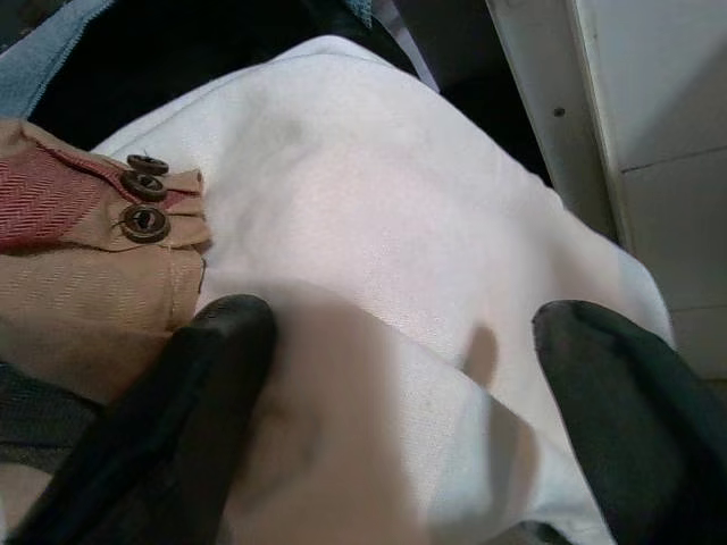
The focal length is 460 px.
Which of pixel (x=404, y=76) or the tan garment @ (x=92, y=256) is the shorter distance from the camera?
tan garment @ (x=92, y=256)
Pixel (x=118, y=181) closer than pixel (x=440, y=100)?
yes
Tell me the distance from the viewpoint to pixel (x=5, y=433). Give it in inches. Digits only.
3.5
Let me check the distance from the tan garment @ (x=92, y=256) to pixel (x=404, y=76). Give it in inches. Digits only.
4.8
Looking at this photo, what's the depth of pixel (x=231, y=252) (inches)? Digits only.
4.5
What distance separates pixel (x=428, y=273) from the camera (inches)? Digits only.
5.0
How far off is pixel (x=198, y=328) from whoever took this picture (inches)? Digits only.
3.4
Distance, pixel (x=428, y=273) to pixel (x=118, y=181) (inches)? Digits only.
3.2
